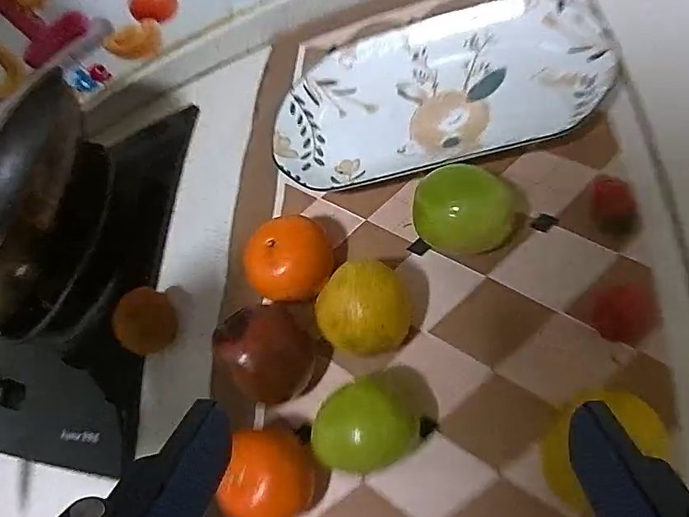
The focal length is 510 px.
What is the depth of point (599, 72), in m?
0.32
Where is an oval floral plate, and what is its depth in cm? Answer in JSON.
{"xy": [444, 99], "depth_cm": 37.6}
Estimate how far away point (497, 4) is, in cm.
36.7
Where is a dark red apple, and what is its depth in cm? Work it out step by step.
Location: (265, 354)
Opposite edges: (232, 314), (300, 391)
Size in the image = √((300 - 232)² + (391 - 314)²) = 103 px
Physical size ≈ 6.5 cm
Depth = focal length × physical size / size in the image = 510 × 6.5 / 103 = 32.2 cm
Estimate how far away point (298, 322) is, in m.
0.33
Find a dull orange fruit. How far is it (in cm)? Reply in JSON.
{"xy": [145, 321], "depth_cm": 38.0}
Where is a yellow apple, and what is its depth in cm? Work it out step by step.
Location: (363, 306)
Opposite edges: (313, 308), (413, 308)
Size in the image = 413 - 313 = 100 px
Physical size ≈ 6.1 cm
Depth = focal length × physical size / size in the image = 510 × 6.1 / 100 = 31.1 cm
